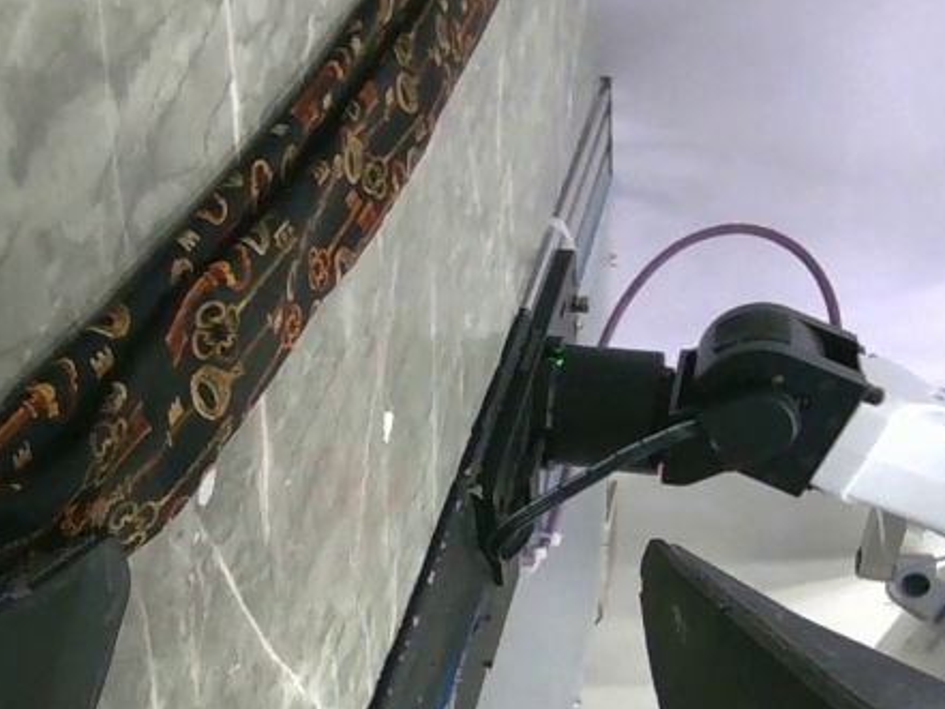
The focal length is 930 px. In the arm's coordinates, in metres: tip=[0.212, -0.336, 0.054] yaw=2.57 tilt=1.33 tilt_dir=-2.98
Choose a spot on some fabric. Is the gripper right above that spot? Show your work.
Fabric: at (86, 463)
Going straight down, the gripper lands at: (177, 536)
Error right in the image ≈ -0.022 m
Error up in the image ≈ 0.017 m
Image right, in the arm's axes = (cos(yaw), sin(yaw)) = (cos(2.57), sin(2.57)) = (-0.841, 0.541)
Image up, in the arm's axes = (-sin(yaw), cos(yaw)) = (-0.541, -0.841)
Move = error right · image right + error up · image up = -0.022 · (-0.841, 0.541) + 0.017 · (-0.541, -0.841) = (0.009, -0.026) m
Target = tip + move = (0.212, -0.336) + (0.009, -0.026) = (0.221, -0.362) m
Distance to move = √(0.009² + (-0.026)²) = 0.028 m
Lined up (within 0.02 m)? 0.028 ≥ 0.02, so no
